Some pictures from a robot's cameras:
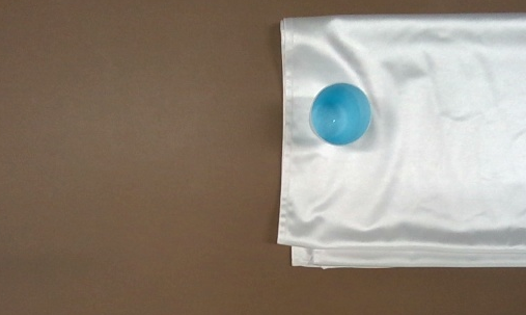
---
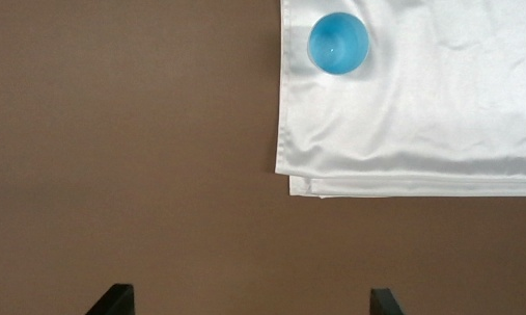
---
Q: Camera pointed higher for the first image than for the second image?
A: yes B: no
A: A
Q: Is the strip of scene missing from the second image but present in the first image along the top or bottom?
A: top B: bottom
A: A
